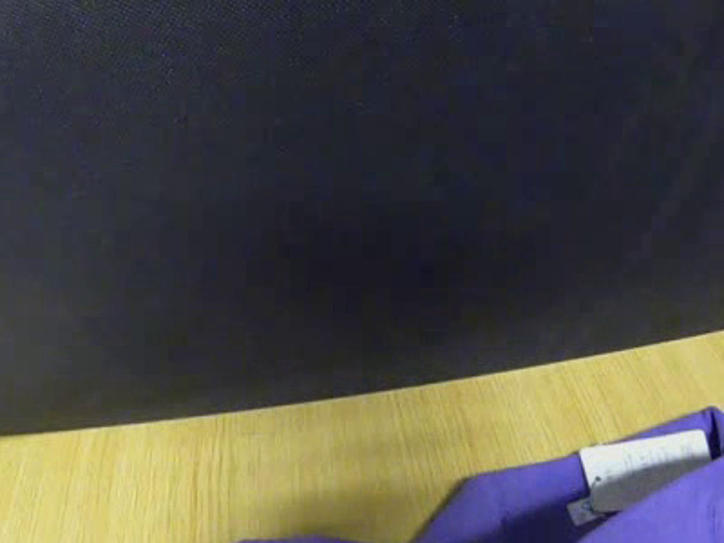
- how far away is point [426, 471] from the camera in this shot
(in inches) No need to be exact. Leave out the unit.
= 12
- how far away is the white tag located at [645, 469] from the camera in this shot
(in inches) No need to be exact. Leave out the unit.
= 12
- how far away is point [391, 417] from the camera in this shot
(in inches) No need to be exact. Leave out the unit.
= 13
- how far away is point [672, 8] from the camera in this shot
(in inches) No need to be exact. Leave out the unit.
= 6
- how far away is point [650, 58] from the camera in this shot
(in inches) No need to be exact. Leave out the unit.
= 7
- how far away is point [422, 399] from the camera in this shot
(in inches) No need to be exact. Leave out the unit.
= 14
